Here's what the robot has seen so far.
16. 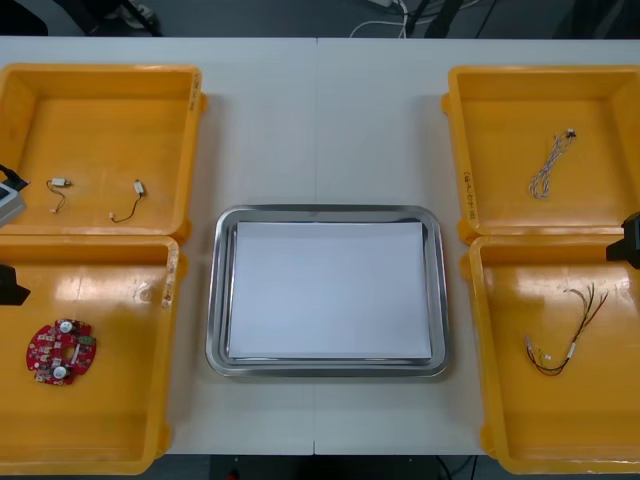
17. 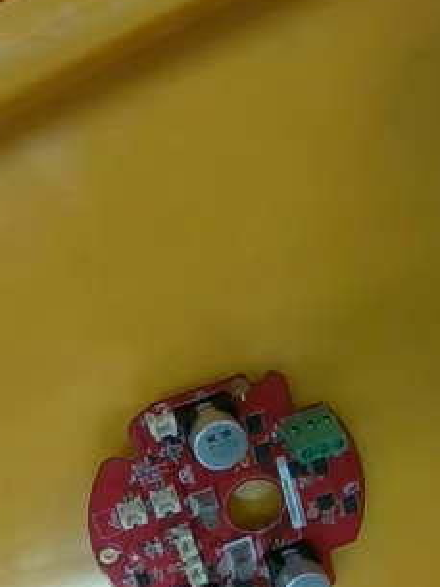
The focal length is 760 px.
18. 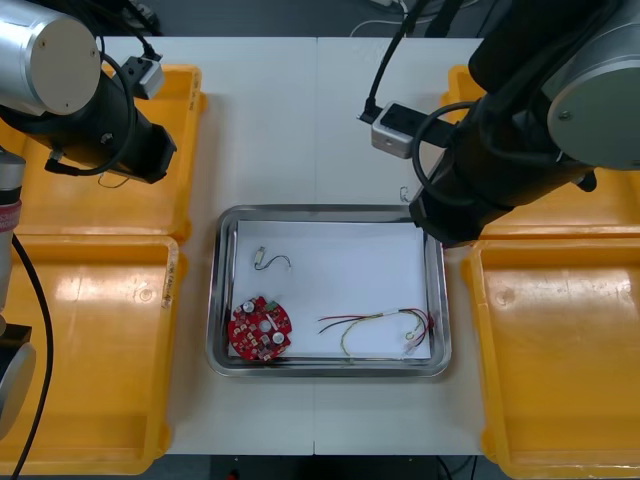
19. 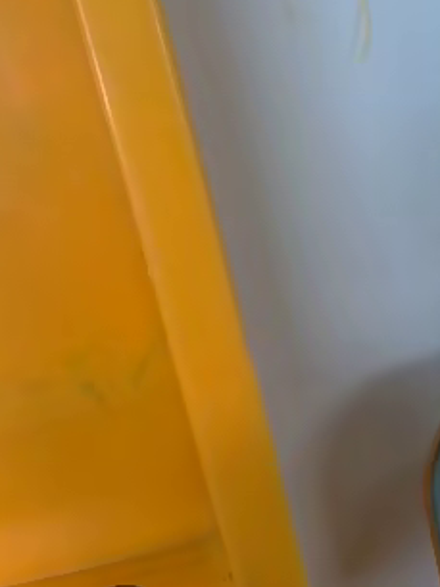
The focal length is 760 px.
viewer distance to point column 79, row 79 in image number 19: 21.3 cm
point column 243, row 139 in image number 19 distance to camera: 22.1 cm
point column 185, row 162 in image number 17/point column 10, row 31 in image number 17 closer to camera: Point column 10, row 31 in image number 17
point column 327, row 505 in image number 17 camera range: 25.0 cm
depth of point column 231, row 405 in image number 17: 22.8 cm
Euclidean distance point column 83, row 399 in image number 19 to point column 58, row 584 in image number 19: 6.2 cm
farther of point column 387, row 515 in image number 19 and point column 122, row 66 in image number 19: Point column 387, row 515 in image number 19
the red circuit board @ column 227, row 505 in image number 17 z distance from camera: 24.4 cm
